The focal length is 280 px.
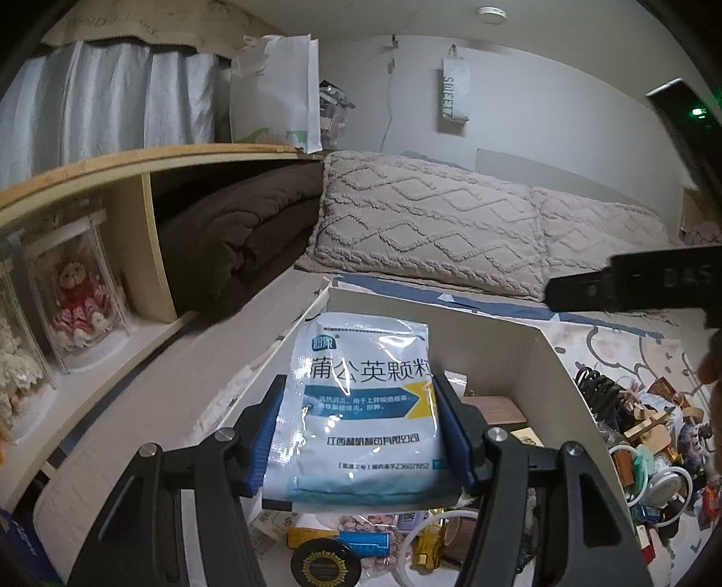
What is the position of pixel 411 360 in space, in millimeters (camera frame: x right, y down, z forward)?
(24, 22, 119)

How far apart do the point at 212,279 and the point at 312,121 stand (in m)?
0.555

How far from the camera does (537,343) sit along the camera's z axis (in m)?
0.271

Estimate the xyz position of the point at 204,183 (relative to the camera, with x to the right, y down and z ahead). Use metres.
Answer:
(-0.366, -0.301, 0.538)

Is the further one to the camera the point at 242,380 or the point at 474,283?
the point at 474,283

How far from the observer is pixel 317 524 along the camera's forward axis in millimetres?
173

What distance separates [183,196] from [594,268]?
1.102 m

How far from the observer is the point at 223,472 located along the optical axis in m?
0.057

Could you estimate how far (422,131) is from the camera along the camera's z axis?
993mm

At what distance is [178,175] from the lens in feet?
1.593

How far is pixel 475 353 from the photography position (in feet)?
1.004

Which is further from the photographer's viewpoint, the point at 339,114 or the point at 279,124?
the point at 339,114

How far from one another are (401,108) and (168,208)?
1021 millimetres

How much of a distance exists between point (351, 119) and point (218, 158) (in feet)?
2.933

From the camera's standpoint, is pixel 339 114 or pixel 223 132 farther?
pixel 339 114

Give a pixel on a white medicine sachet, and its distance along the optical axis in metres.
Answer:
(361, 407), 0.099 metres

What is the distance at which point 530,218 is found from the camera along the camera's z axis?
66.7 centimetres

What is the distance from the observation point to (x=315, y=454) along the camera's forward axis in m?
0.081
